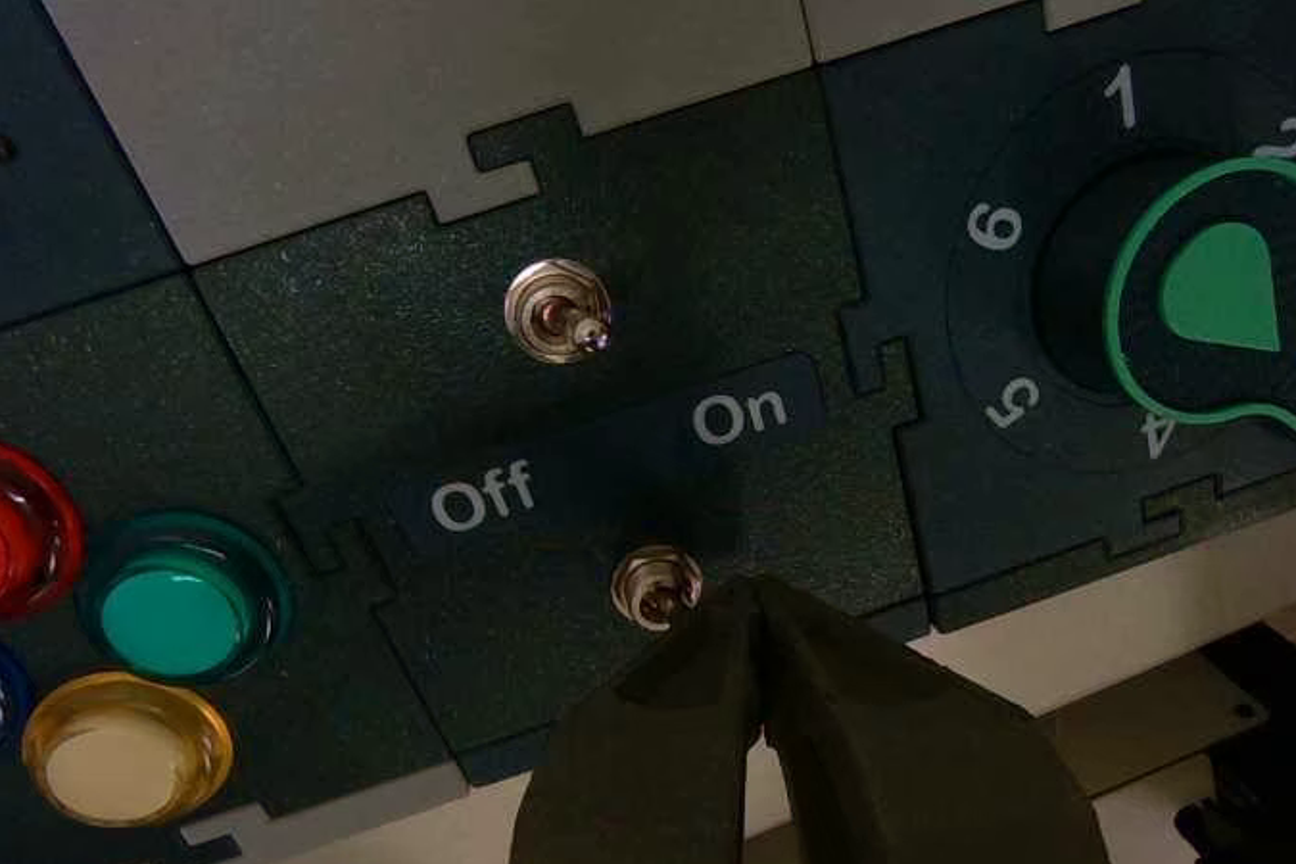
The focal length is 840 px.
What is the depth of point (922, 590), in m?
0.166
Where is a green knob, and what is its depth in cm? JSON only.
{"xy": [1235, 294], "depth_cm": 12.8}
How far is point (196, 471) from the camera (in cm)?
13.4
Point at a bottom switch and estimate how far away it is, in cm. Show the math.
Location: (657, 586)
Edges: (629, 618), (684, 552)
Size in the image = sqrt((684 - 629)^2 + (618 - 552)^2) = 86 px
True size: about 1.6 cm
Depth = focal length * true size / size in the image = 840 * 1.6 / 86 = 15.6 cm
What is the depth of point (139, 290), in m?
0.123
